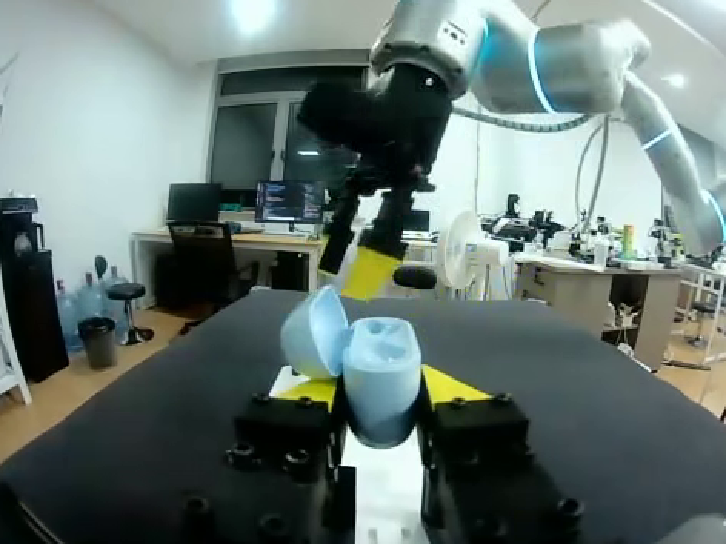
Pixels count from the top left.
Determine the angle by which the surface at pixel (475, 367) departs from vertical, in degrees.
90
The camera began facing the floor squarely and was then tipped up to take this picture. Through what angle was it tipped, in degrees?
80
